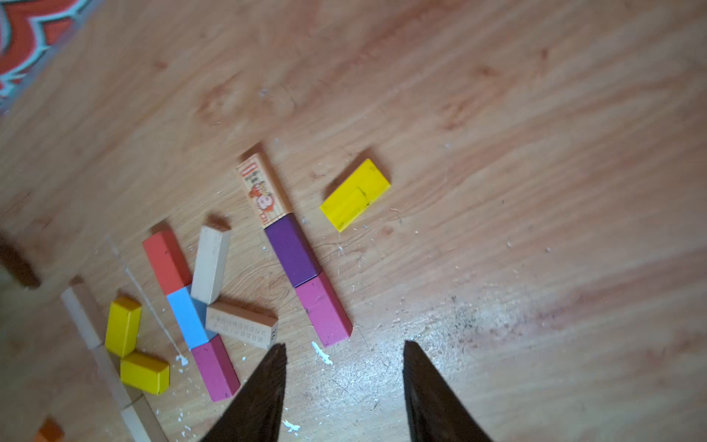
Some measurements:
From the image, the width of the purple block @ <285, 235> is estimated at 3.2 cm.
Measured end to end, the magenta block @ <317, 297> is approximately 6.0 cm.
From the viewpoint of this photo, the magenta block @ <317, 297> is 23.2 cm away.
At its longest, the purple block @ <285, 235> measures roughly 6.0 cm.
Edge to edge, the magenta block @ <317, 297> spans 3.3 cm.
